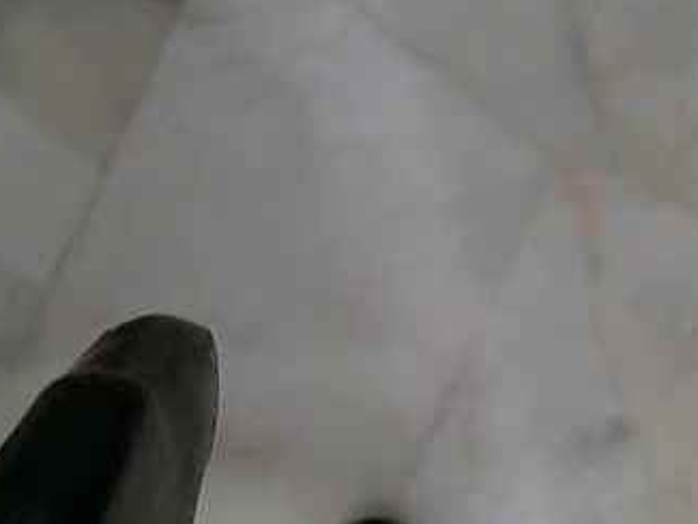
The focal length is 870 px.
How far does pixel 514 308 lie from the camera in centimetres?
62.8

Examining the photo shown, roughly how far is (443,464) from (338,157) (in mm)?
238

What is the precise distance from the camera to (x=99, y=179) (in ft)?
2.174

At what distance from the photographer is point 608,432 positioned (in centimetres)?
61.9

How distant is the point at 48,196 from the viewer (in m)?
0.667

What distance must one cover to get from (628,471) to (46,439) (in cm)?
60.9

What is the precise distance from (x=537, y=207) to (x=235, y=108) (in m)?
0.237

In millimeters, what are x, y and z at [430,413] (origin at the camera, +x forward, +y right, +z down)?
(632, 59, 110)

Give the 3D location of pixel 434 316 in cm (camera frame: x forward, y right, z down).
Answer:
(63.4, 6.2, 4.0)

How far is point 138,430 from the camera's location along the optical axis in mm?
71

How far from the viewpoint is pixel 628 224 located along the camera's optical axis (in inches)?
24.48

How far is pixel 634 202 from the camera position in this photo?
0.622 metres

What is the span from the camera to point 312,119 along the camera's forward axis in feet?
2.118

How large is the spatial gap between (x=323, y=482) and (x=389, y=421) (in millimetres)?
67

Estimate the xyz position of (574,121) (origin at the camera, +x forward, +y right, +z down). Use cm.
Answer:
(62.7, 16.3, -10.2)

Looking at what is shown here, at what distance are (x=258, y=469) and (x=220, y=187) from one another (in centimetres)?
21.3

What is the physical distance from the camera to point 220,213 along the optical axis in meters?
0.653

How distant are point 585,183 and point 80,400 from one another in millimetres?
590
